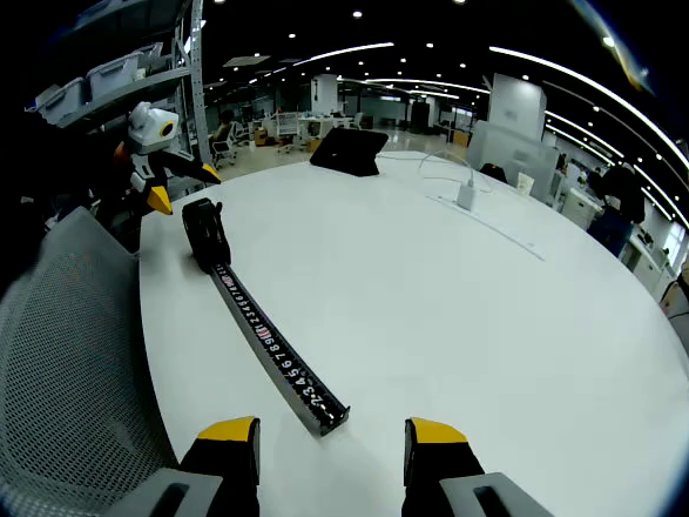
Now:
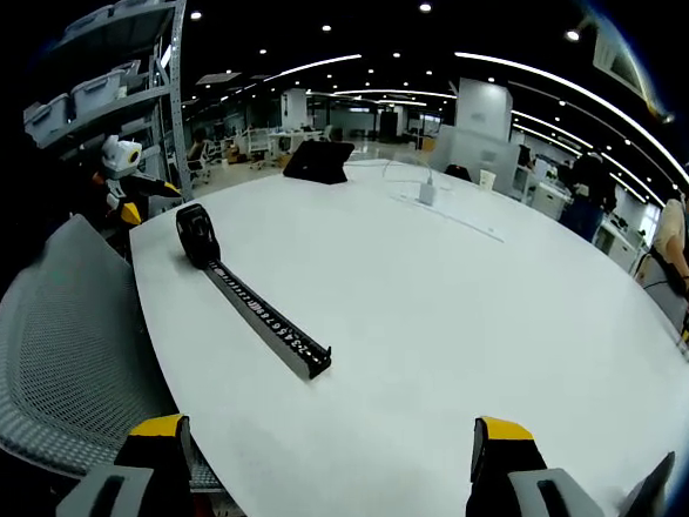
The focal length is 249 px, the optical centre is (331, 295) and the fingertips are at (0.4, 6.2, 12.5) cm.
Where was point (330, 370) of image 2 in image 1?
[344, 425]
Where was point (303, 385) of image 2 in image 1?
[312, 441]
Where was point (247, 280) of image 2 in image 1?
[255, 295]
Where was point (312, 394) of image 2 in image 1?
[322, 452]
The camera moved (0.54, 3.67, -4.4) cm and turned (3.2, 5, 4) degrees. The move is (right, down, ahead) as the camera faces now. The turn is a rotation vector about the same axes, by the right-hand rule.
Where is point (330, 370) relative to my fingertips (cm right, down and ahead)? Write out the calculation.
In image 1: (344, 425)
Lens distortion: too large to triangulate
Estimated depth ~ 20.1 cm
Right of the camera = (x - centre x) * depth / focal length = (330 - 331) * 20.1 / 249 = -0.1 cm
Down from the camera = (y - centre y) * depth / focal length = (370 - 295) * 20.1 / 249 = 6.1 cm
From the fingertips = (right, down, depth) - fingertips = (-0.1, 6.1, 20.1) - (0.4, 6.2, 12.5) = (-0.5, -0.1, 7.6) cm
If I closed now, would that point be between the fingertips? no
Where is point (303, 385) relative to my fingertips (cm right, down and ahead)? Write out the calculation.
In image 1: (312, 441)
Lens distortion: too large to triangulate
Estimated depth ~ 19.0 cm
Right of the camera ~ -2.3 cm
Down from the camera ~ 7.2 cm
From the fingertips = (right, down, depth) - fingertips = (-2.3, 7.2, 19.0) - (0.4, 6.2, 12.5) = (-2.7, 1.0, 6.5) cm
If I closed now, would that point be between the fingertips? no
